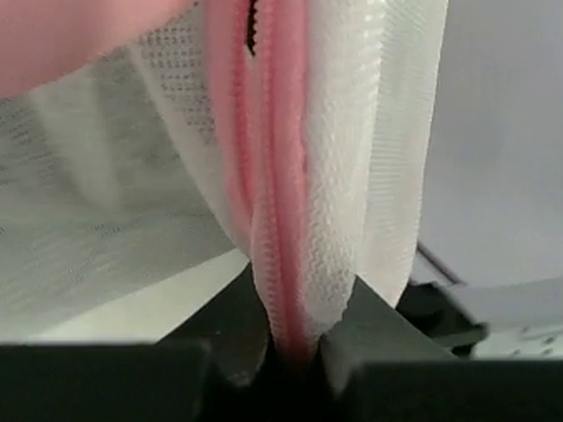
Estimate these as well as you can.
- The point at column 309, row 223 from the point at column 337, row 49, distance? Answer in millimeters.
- 23 millimeters
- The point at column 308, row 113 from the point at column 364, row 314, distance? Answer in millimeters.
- 30 millimeters
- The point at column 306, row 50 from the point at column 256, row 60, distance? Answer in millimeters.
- 7 millimeters
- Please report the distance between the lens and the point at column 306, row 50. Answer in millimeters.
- 80 millimeters
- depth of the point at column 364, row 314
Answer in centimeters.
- 9.2 centimeters
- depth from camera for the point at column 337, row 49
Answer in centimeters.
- 7.9 centimeters
